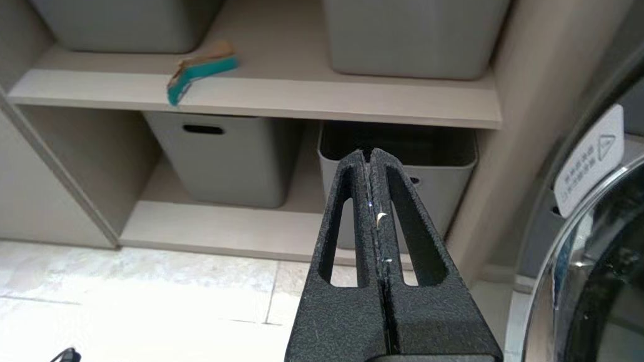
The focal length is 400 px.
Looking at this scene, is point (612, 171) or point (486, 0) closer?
point (612, 171)

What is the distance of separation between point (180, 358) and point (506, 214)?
650 millimetres

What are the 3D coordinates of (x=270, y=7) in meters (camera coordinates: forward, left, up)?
(0.751, 0.094, 0.322)

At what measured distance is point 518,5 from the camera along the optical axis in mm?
488

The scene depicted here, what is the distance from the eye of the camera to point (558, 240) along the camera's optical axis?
13.13 inches

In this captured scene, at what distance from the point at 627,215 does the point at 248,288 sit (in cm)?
73.6

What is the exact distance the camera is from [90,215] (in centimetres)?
83.7

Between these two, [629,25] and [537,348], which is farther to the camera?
[537,348]

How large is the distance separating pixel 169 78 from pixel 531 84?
506 millimetres

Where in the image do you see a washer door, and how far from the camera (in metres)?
(638, 262), 0.277 metres

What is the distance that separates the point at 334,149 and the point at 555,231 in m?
0.461

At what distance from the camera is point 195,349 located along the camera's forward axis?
803 mm

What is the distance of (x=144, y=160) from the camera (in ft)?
3.267

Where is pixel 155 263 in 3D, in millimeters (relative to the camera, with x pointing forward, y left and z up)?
(925, 373, -185)

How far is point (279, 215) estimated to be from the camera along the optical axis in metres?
0.942

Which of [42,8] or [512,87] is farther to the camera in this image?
[42,8]

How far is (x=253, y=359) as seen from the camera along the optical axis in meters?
0.787

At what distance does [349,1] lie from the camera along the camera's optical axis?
514 mm
